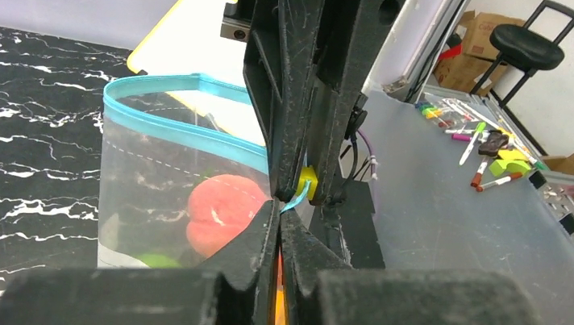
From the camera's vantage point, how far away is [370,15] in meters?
0.128

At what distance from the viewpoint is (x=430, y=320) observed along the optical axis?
0.031 metres

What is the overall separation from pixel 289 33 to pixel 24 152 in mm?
480

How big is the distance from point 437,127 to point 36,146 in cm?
73.4

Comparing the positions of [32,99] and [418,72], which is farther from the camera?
[418,72]

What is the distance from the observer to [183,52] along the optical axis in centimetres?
59.3

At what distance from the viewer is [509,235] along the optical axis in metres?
0.571

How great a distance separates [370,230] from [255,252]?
1.439 ft

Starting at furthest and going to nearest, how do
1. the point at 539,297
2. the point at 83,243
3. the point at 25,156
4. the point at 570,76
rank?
1. the point at 570,76
2. the point at 539,297
3. the point at 25,156
4. the point at 83,243

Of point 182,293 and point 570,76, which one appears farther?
point 570,76

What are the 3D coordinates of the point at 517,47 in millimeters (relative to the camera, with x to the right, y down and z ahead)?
(1081, -536, 1632)

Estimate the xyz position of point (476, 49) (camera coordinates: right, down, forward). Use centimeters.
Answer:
(133.6, -79.7, 246.7)

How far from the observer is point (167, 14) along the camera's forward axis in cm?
62.0

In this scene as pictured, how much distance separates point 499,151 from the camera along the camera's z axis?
28.37 inches

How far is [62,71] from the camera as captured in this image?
1.929 feet

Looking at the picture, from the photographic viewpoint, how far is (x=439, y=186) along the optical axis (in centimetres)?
61.9

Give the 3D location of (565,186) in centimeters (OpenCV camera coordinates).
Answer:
(56.2, 4.9, 69.8)

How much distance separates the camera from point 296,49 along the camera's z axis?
0.127 metres

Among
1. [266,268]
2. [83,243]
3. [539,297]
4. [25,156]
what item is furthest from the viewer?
[539,297]

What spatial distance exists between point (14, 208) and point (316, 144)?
16.34 inches

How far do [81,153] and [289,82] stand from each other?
0.448m

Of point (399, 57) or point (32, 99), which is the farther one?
point (399, 57)

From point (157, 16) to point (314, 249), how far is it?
0.722 meters
